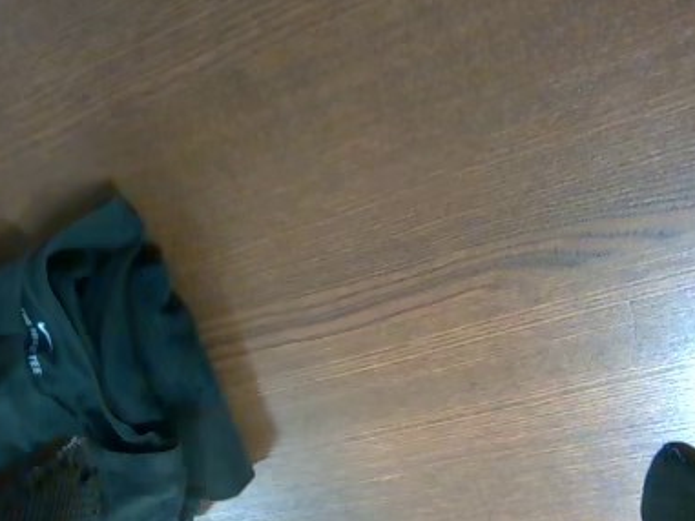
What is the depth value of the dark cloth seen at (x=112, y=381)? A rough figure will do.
Its depth is about 36 cm.

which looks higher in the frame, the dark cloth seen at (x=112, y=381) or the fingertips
In the frame, the dark cloth seen at (x=112, y=381) appears higher than the fingertips.

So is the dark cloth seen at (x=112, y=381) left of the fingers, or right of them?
Hmm, left.

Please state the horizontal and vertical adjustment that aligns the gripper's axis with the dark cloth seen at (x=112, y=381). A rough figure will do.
Shift 16 cm left and 15 cm down.

